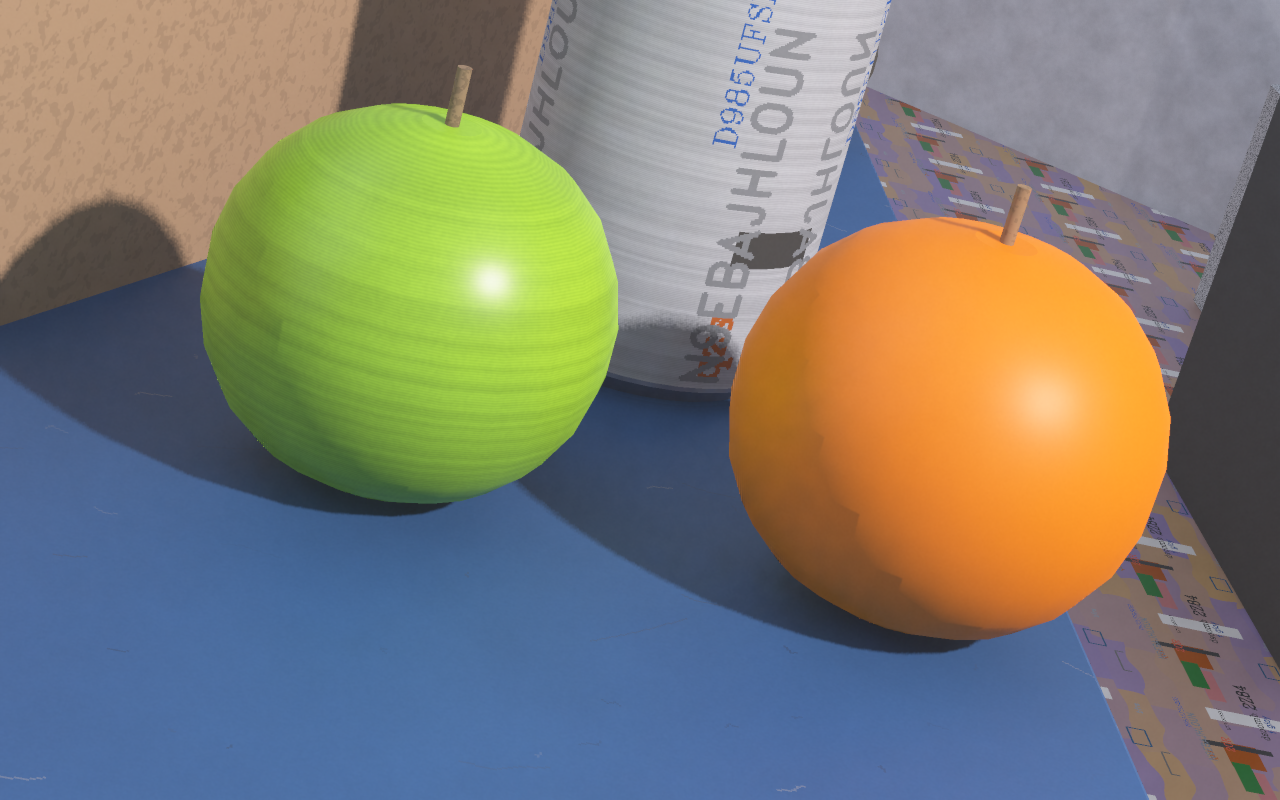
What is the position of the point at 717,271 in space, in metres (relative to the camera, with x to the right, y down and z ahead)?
(0.015, -0.025, 0.488)

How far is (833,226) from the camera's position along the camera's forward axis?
2.086ft

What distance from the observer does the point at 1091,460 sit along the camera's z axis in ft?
1.30

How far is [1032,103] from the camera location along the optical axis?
427.1 centimetres

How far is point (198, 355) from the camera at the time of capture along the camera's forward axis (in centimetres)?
46.5

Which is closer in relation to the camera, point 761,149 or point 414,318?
point 414,318

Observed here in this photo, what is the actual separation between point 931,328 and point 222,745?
0.13 m

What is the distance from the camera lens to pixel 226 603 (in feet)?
1.26

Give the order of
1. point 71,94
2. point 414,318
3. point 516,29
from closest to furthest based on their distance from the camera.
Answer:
point 414,318 → point 71,94 → point 516,29

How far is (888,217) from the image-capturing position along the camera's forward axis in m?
0.66

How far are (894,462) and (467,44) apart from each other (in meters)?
0.22

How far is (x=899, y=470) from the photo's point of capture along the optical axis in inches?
15.51

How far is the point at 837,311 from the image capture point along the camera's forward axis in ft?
1.33

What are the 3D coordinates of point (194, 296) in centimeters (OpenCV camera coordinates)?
(-8.9, -2.1, 49.1)

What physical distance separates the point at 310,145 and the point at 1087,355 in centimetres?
13.2

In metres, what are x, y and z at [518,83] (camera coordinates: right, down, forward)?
(-0.030, -0.078, 0.607)

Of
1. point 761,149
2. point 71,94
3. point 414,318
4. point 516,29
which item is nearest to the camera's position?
point 414,318

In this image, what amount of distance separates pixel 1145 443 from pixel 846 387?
51 mm

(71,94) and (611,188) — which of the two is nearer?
(71,94)

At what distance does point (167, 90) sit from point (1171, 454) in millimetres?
2688

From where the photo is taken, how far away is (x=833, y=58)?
1.566 ft
